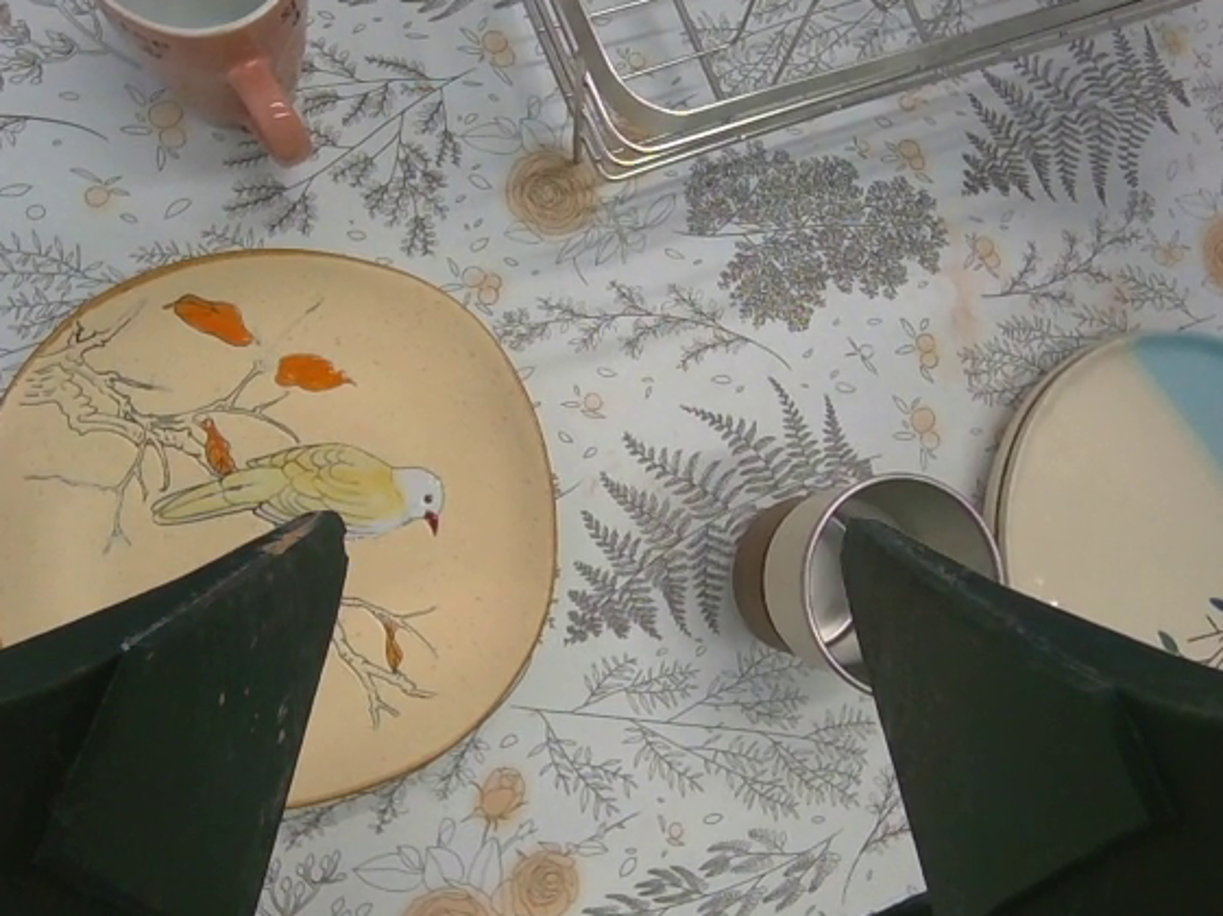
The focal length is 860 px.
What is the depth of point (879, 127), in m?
0.410
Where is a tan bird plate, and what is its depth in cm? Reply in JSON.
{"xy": [240, 391], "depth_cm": 32.3}
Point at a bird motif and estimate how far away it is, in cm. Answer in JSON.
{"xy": [378, 498], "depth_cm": 33.0}
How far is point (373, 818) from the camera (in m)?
0.324
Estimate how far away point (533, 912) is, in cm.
33.2
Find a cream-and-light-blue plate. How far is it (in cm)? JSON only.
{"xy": [1152, 500], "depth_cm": 39.8}
